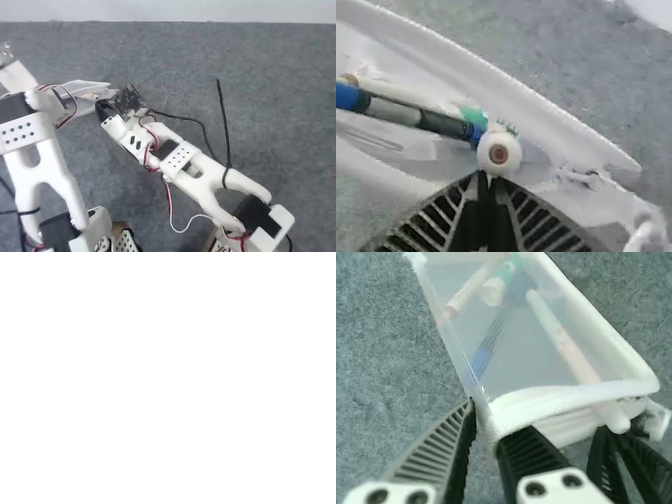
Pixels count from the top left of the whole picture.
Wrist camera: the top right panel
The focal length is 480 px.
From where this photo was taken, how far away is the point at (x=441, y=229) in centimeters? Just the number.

11.1

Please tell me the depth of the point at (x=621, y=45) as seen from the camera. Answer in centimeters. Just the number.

43.0

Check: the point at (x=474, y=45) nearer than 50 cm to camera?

yes

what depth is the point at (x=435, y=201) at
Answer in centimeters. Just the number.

11.9

